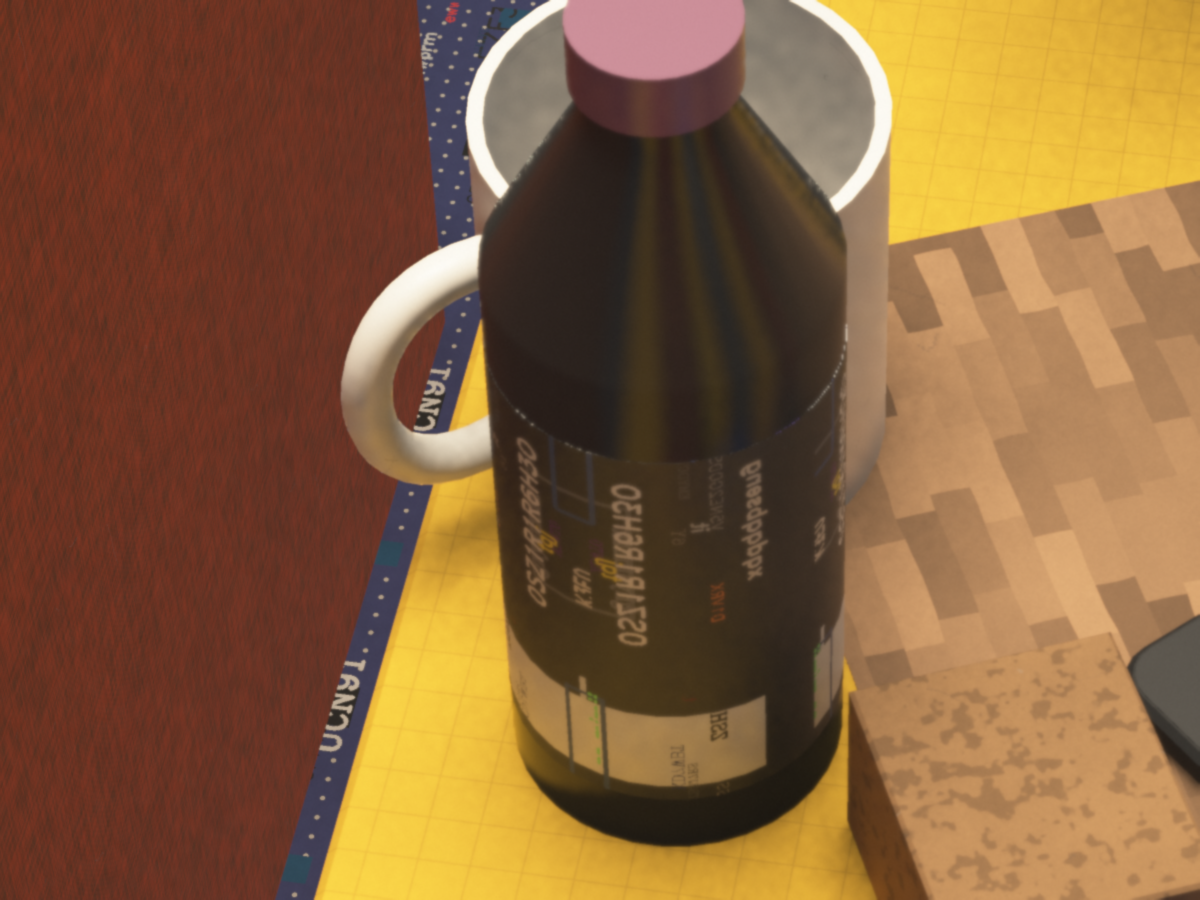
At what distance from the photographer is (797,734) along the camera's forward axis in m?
0.830

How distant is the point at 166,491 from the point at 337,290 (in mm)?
278

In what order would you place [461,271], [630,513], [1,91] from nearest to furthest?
[630,513], [461,271], [1,91]

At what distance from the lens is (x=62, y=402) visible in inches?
60.34

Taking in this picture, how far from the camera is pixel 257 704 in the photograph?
74.41 inches

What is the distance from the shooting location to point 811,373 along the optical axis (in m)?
0.760

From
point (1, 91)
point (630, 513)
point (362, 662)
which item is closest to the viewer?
point (630, 513)

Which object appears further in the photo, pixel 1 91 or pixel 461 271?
pixel 1 91

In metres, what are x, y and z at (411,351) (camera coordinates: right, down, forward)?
(-0.091, -0.048, 2.131)

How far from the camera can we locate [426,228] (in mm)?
2131

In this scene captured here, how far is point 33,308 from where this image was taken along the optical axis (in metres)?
1.484

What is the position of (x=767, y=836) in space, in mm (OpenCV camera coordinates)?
(32, 74, 842)

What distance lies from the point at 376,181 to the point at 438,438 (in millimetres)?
1138

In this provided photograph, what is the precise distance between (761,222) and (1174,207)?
22.9 cm

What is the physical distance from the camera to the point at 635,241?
737 millimetres

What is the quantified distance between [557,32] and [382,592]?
122.8cm

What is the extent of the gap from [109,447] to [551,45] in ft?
2.457

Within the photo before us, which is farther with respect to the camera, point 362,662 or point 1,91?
point 362,662

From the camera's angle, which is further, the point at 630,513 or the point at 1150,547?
the point at 1150,547

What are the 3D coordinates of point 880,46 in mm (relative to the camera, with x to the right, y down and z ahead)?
(63, -90, 988)

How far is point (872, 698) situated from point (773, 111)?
0.143 m

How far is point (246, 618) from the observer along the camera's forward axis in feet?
6.071

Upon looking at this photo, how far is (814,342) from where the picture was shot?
755mm
